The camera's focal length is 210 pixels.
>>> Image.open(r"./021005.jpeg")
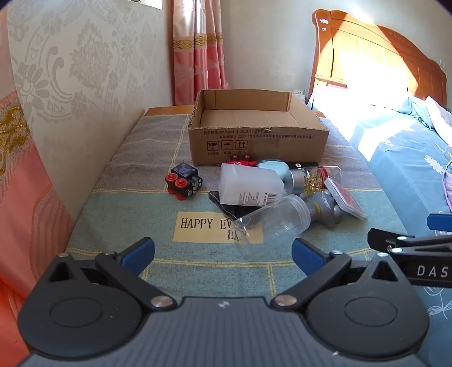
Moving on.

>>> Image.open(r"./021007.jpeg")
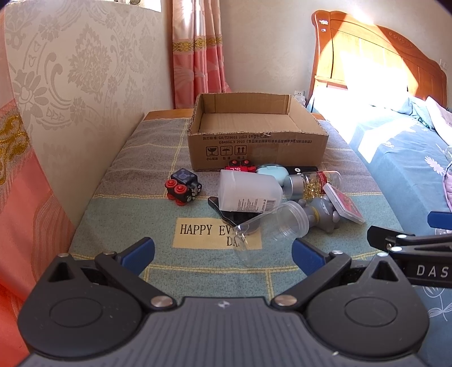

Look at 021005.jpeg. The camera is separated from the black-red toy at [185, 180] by three hundred thirteen millimetres.
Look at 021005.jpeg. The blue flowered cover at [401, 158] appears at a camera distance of six hundred twenty-six millimetres.
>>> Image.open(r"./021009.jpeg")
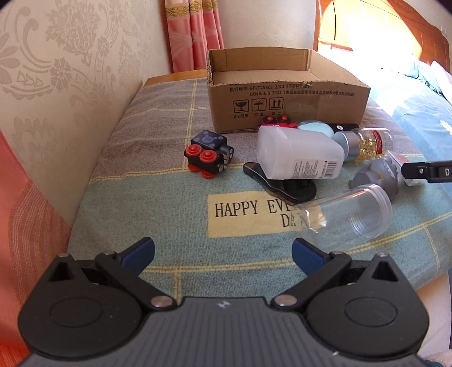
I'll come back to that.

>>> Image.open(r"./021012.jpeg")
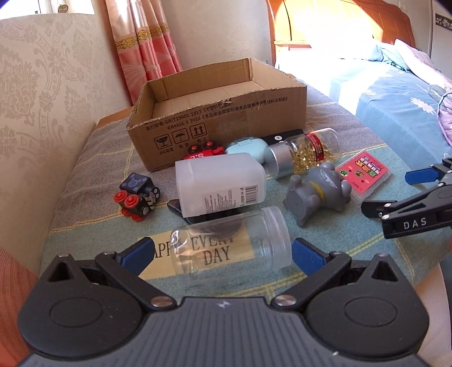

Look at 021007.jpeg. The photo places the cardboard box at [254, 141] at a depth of three hundred forty-four millimetres.
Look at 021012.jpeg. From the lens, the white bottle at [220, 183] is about one hundred eighty-nine millimetres away.
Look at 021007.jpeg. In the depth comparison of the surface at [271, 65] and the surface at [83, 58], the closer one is the surface at [83, 58].
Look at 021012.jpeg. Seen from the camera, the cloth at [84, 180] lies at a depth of two hundred ninety-five millimetres.
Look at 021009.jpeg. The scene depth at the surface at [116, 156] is two hundred eighty-one millimetres.
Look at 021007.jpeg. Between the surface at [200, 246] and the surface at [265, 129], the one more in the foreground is the surface at [200, 246].
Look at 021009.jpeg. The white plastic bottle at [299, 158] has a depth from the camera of one hundred ninety millimetres.
